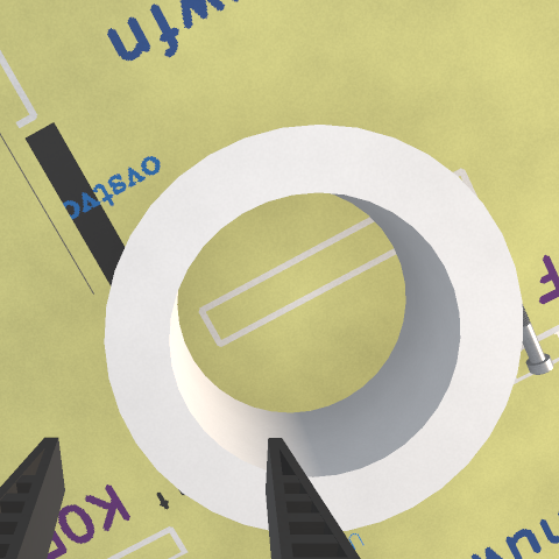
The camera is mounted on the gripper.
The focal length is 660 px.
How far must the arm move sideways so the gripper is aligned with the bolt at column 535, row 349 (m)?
Looks like 0.115 m right.

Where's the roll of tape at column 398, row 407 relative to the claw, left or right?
The roll of tape at column 398, row 407? right.

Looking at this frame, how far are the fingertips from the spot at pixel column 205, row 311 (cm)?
approx 8.9 cm

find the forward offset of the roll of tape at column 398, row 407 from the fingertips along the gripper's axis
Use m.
About 0.054 m, forward only.

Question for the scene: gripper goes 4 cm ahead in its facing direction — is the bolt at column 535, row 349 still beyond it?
yes

